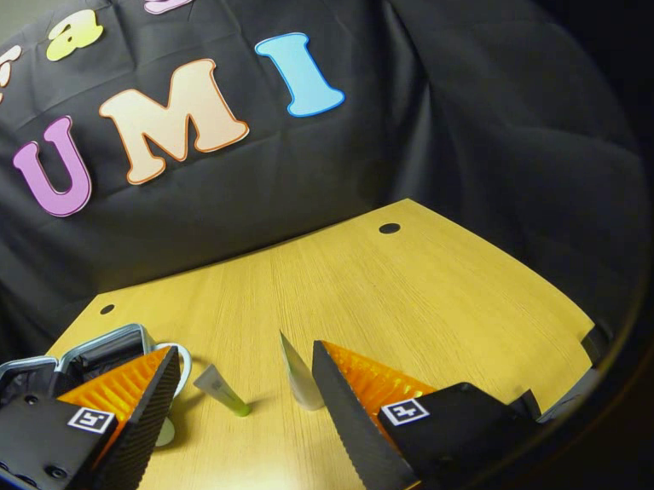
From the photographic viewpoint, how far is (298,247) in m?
0.744

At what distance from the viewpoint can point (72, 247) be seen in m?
0.570

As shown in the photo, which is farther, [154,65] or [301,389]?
[154,65]

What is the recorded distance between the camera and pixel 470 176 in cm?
79.8

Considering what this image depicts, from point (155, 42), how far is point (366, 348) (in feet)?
3.192

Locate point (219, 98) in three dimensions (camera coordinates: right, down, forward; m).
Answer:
(-0.252, -0.438, 0.581)

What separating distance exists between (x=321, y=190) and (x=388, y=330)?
0.485 m

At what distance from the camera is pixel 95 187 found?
0.538 meters

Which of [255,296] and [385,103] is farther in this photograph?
[385,103]

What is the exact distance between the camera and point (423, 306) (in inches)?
17.14

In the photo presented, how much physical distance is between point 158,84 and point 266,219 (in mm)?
536

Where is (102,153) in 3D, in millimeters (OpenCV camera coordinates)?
(-582, -285, 514)

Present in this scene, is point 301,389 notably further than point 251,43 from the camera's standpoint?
No

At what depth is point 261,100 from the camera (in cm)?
61.7

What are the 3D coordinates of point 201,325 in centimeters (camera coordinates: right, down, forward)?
(-24.8, 19.7, 50.4)

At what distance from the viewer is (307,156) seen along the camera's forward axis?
707mm

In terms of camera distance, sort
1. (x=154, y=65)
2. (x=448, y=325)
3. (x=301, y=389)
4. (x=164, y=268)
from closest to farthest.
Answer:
(x=301, y=389), (x=448, y=325), (x=154, y=65), (x=164, y=268)

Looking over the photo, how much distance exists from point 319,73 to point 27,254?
1168mm

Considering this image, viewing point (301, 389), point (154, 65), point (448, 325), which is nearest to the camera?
point (301, 389)

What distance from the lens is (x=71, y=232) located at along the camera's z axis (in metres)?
0.551

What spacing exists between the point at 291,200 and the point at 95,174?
56.9 cm

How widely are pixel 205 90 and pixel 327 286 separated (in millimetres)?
631

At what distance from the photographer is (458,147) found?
0.789 metres
